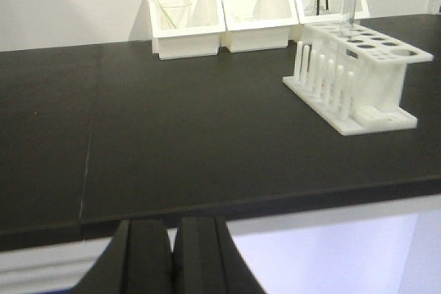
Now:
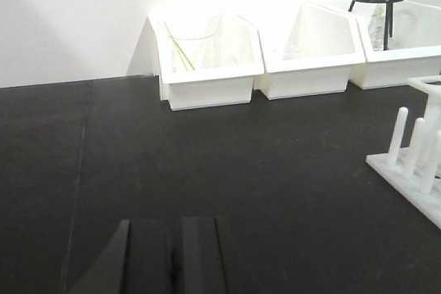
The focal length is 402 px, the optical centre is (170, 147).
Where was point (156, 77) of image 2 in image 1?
[150, 40]
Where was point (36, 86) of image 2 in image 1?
[60, 47]
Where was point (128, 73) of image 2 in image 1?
[129, 39]
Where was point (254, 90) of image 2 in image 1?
[221, 46]
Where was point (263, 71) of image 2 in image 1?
[225, 29]
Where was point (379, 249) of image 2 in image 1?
[271, 116]
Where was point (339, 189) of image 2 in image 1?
[260, 94]
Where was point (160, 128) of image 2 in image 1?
[151, 69]
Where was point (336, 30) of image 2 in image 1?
[281, 2]
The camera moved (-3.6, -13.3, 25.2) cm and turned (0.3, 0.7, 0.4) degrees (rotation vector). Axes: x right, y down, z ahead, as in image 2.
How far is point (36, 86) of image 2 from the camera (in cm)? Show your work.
Same point in image 1: (60, 47)
Lens distortion: small
With the camera's turn undone = (60, 47) rotated by (-0.3, -0.7, -0.4) degrees = (54, 50)
Parallax in y = 50 - 86 = -36 px
Pixels from centre = 50 - 147 = -97 px
Depth = (focal length * move down - pixels from centre * move ahead) / parallax = (402 * (-13.3) - (-97) * 25.2) / (-36) = (-5346.6 - (-2444.4)) / (-36) = -2902.2 / (-36) = 80.6 cm
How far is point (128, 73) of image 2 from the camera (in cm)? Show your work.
Same point in image 1: (129, 39)
Lens distortion: small
With the camera's turn undone = (129, 39) rotated by (-0.3, -0.7, -0.4) degrees = (123, 41)
Parallax in y = 41 - 73 = -32 px
Pixels from centre = 41 - 147 = -106 px
Depth = (focal length * move down - pixels from centre * move ahead) / parallax = (402 * (-13.3) - (-106) * 25.2) / (-32) = (-5346.6 - (-2671.2)) / (-32) = -2675.4 / (-32) = 83.6 cm
